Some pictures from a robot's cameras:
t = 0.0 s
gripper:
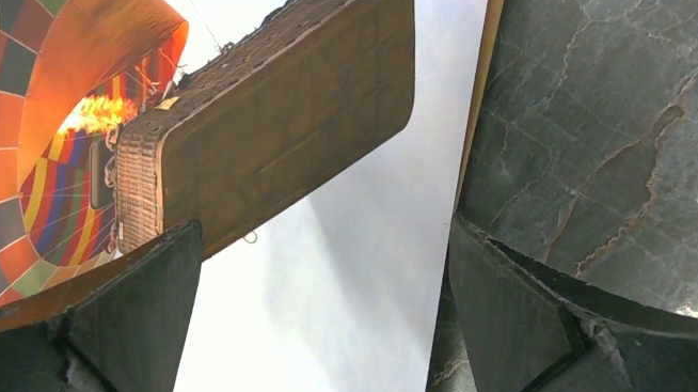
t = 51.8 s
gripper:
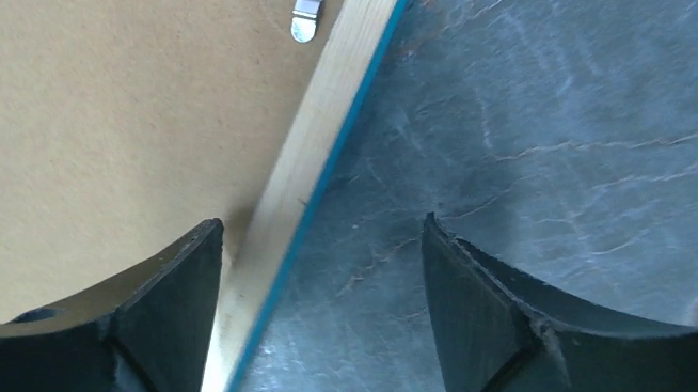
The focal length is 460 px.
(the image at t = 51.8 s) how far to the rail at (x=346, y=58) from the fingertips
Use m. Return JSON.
{"result_m": 0.057}

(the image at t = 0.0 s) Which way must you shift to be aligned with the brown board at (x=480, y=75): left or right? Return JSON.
{"result": "right"}

